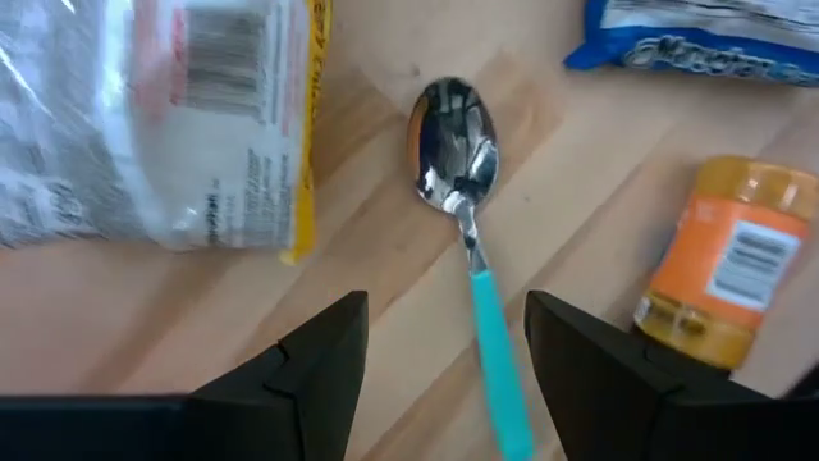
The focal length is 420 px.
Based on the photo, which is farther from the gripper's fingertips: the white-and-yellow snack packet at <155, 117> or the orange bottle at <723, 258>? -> orange bottle
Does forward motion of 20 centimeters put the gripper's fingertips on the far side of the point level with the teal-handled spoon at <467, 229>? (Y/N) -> Y
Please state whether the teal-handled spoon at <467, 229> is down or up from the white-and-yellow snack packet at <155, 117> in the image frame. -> down
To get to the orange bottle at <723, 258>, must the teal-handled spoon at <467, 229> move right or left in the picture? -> right
